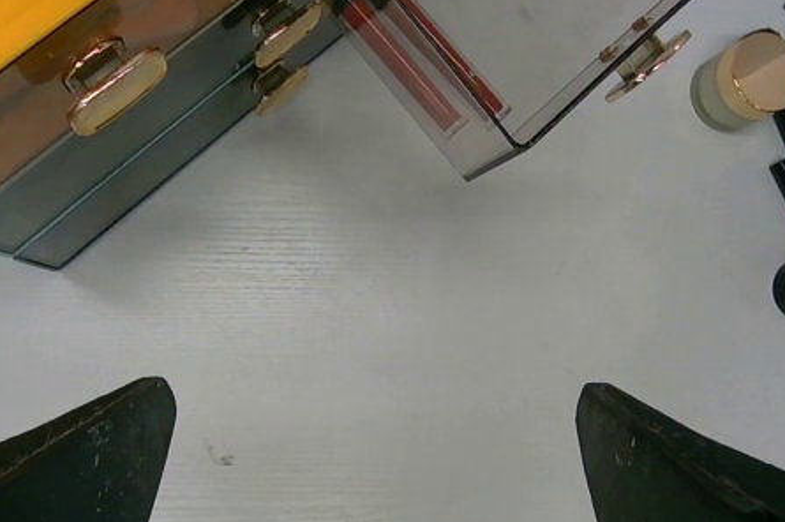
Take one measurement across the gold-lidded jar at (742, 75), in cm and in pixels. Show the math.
Physical size ≈ 5.3 cm
Edges: (728, 49), (766, 119)
Apparent size = √((766 - 728)² + (119 - 49)²) = 80 px
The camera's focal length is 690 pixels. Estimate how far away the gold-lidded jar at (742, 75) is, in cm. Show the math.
Distance = focal length × physical size / apparent size = 690 × 5.3 / 80 = 45.7 cm
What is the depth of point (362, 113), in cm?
44.8
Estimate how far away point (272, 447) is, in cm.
42.8
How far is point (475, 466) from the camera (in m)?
0.45
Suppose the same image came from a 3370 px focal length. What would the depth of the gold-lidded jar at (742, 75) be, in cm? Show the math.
Distance = focal length × physical size / apparent size = 3370 × 5.3 / 80 = 223.3 cm
